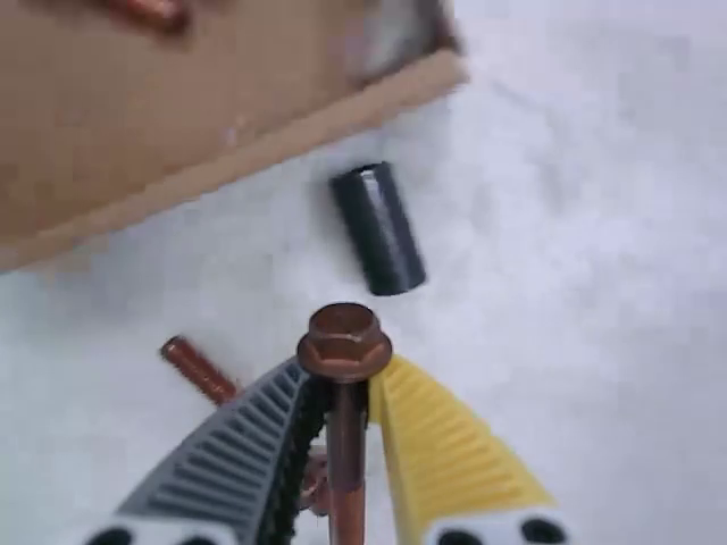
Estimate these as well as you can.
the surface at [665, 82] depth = 15 cm
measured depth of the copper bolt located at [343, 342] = 11 cm
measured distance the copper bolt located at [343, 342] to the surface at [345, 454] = 3 cm
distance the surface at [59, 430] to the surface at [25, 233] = 8 cm
